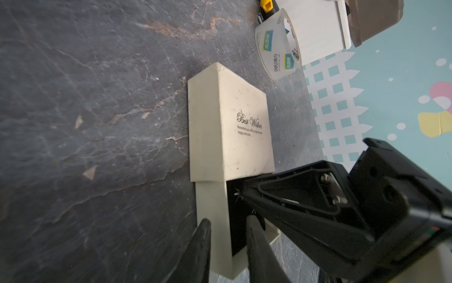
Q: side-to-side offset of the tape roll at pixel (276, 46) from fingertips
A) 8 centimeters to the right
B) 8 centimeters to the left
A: A
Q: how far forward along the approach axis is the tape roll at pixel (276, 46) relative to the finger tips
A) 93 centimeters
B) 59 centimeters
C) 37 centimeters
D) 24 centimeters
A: D
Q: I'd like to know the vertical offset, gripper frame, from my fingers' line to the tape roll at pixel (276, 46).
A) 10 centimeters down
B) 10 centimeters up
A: B
